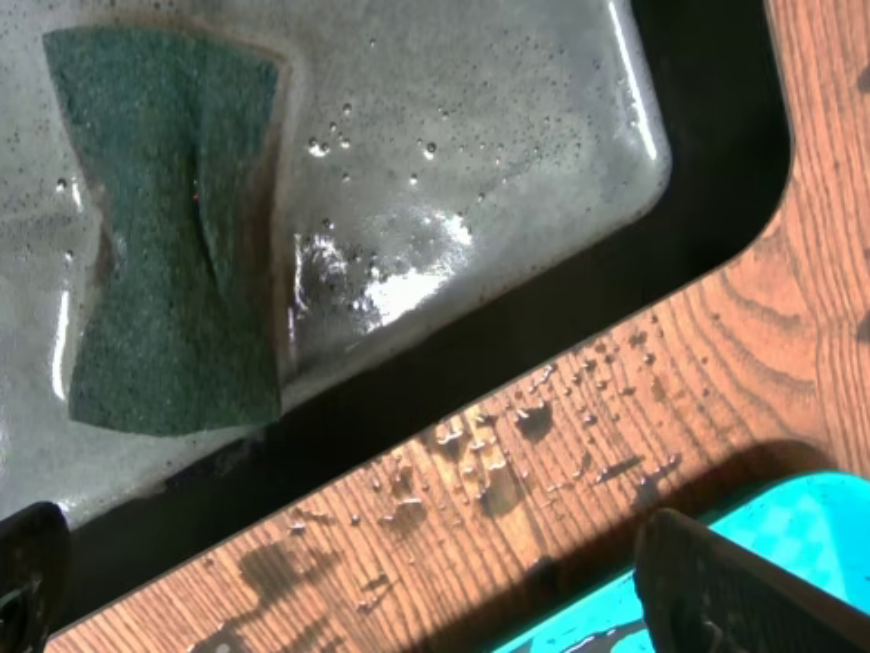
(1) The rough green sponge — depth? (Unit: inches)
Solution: 4.8
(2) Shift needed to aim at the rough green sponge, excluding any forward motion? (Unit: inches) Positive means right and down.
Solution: [-1.5, -2.5]
